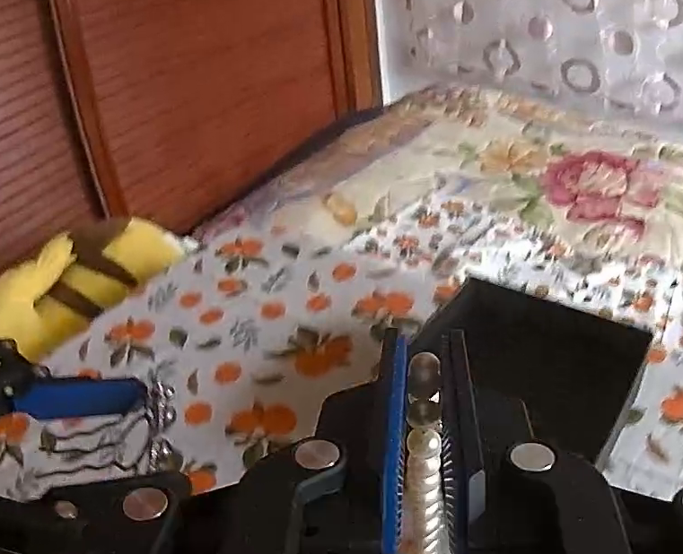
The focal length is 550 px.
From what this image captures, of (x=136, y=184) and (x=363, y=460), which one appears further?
(x=136, y=184)

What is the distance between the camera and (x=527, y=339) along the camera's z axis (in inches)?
13.41

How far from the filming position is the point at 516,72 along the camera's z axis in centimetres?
202.2

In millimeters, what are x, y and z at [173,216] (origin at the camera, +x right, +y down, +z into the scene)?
(-343, -115, 1084)

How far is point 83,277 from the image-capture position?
0.650 m

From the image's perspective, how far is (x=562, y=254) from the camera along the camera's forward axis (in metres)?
0.880

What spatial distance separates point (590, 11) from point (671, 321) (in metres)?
1.498

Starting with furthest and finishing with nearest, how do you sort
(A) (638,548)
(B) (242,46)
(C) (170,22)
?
(B) (242,46) > (C) (170,22) > (A) (638,548)

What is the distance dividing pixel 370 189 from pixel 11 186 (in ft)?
2.212

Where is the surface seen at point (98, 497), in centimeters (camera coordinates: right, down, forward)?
(-8.3, 7.5, 16.3)

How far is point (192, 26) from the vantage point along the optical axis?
38.41 inches

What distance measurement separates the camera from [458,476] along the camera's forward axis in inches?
3.14

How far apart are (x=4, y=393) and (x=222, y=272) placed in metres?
0.313

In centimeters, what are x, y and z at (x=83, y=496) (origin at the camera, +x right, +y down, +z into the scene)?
(-8.8, 7.4, 16.1)

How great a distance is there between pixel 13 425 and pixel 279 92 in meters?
1.022

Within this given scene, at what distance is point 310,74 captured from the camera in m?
1.296

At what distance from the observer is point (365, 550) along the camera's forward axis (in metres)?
0.074

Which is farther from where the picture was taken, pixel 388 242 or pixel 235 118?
pixel 235 118

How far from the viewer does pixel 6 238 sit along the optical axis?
837mm

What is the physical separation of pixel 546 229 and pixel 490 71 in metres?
1.371

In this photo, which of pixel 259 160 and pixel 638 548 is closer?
pixel 638 548

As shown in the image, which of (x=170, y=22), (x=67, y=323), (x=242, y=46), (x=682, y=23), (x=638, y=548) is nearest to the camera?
(x=638, y=548)

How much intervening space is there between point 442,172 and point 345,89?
0.441m
